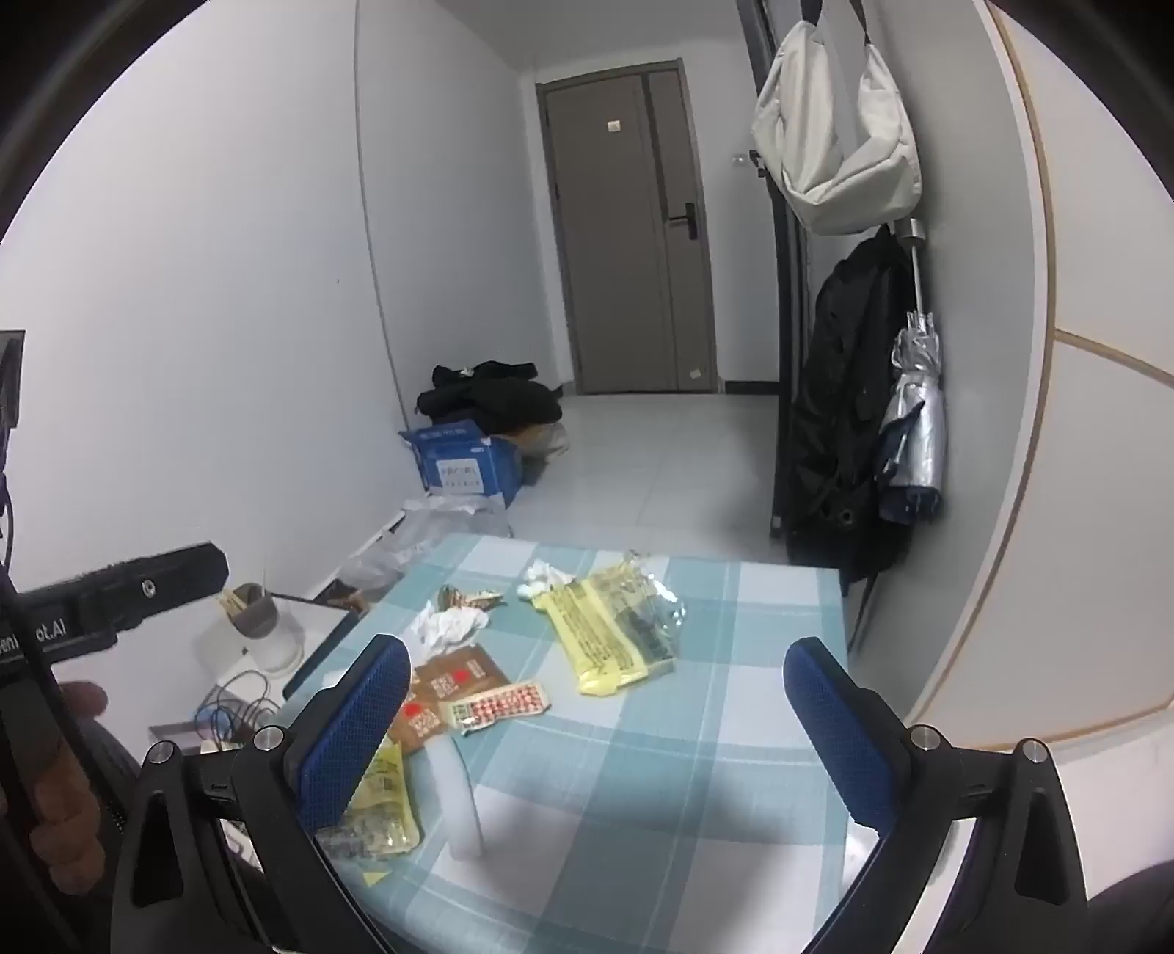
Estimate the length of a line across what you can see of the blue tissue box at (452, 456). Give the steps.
True span ≈ 37.2 cm
Edges: (412, 448), (521, 470)
Span in the image = √((521 − 412)² + (470 − 448)²) = 111 px
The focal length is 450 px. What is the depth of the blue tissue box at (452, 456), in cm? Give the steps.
Depth = focal length × true span / span in the image = 450 × 37.2 / 111 = 150.8 cm
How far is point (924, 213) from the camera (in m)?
0.32
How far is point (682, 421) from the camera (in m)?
2.01
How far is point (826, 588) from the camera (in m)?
0.36
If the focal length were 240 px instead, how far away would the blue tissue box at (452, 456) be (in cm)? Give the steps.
Depth = focal length × true span / span in the image = 240 × 37.2 / 111 = 80.4 cm
